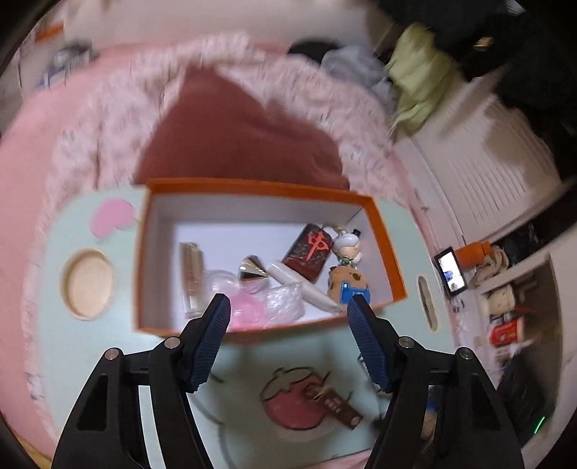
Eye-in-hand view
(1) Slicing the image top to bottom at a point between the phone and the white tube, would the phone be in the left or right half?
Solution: right
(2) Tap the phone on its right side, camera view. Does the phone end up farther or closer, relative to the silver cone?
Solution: closer
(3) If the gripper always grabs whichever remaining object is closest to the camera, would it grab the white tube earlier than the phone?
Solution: yes
